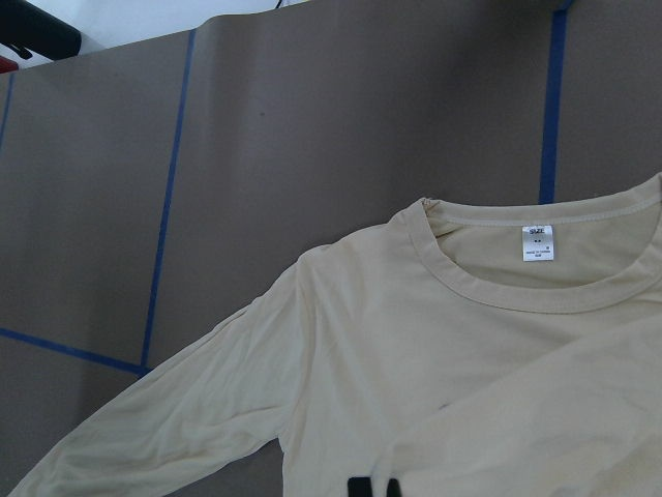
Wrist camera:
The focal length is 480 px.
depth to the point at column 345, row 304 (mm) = 419
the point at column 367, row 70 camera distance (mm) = 441
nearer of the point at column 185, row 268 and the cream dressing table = not in view
